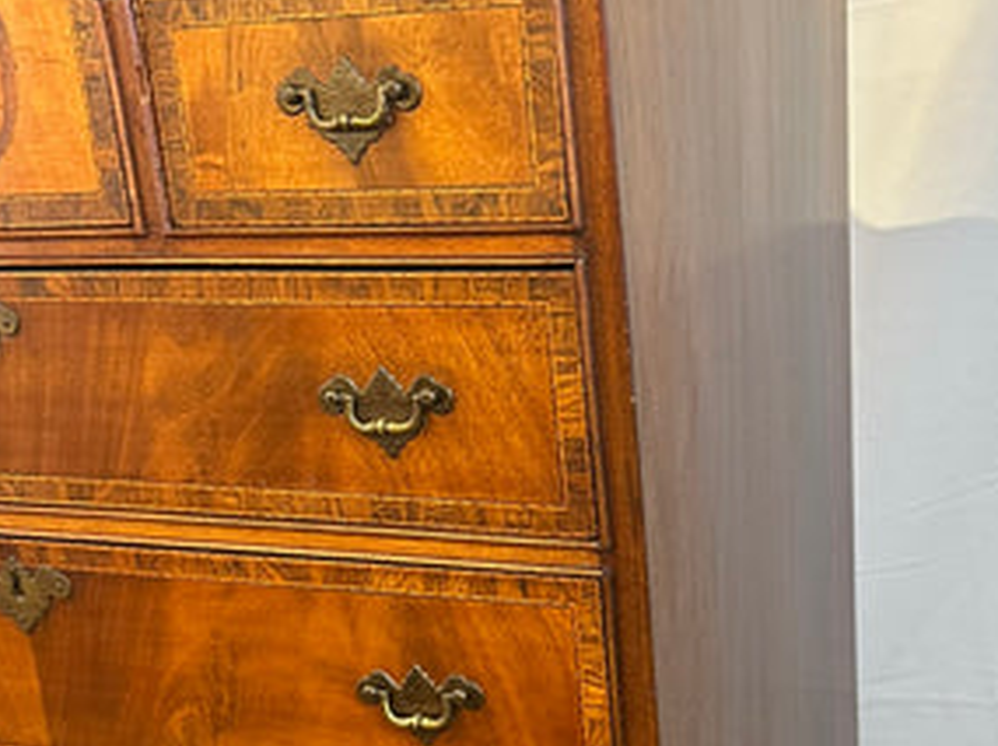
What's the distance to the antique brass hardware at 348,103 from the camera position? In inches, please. Somewhere near 58 inches.
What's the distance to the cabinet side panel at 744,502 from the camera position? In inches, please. Somewhere near 69 inches.
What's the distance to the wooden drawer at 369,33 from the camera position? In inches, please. Somewhere near 58 inches.
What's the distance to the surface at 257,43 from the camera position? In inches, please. Somewhere near 59 inches.
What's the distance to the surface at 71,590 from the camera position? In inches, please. Somewhere near 67 inches.
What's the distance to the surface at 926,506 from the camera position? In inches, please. Somewhere near 87 inches.
